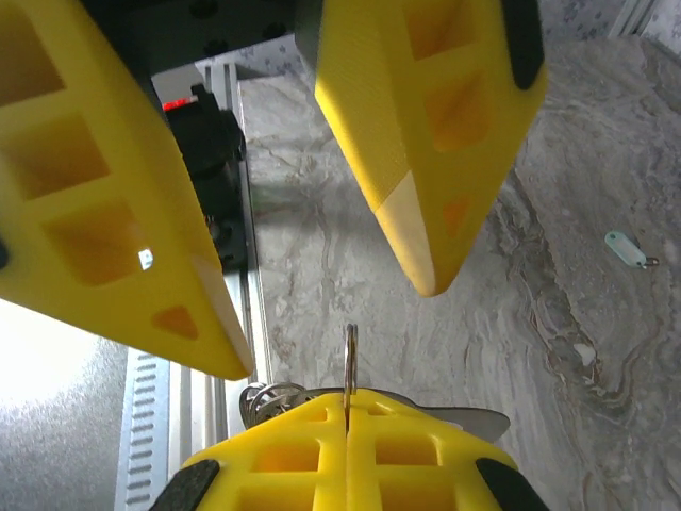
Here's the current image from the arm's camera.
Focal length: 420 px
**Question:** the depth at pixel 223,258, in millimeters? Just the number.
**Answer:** 447

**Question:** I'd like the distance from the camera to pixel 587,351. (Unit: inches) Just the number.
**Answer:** 15.3

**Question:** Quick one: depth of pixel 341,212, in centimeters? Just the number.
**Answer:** 49.0

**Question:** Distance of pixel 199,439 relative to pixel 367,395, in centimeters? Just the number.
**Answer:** 31.3

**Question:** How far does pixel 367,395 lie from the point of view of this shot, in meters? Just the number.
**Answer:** 0.088

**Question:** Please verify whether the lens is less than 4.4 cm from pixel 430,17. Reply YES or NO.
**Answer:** NO

